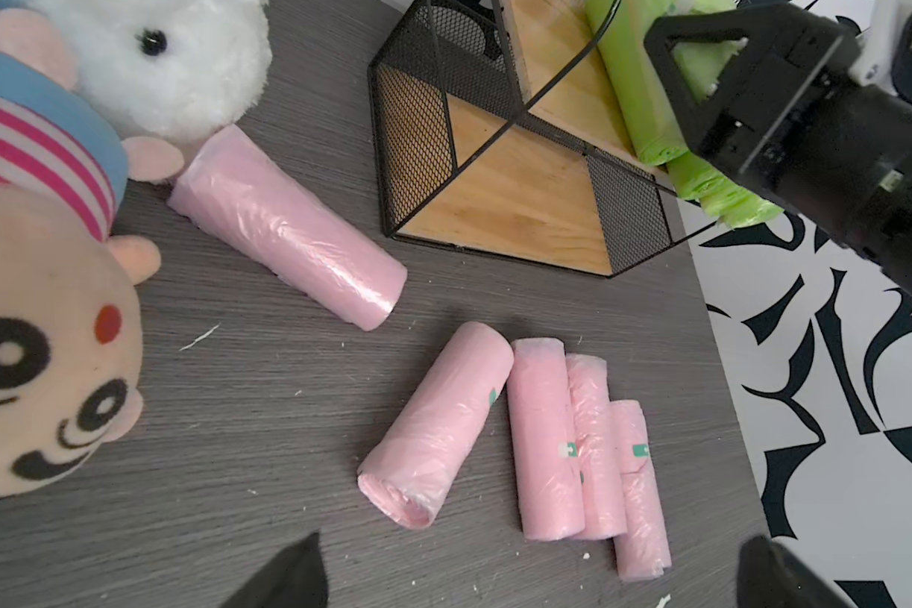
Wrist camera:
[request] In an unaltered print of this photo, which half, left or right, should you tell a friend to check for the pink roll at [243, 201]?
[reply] left
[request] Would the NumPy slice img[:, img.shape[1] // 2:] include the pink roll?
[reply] no
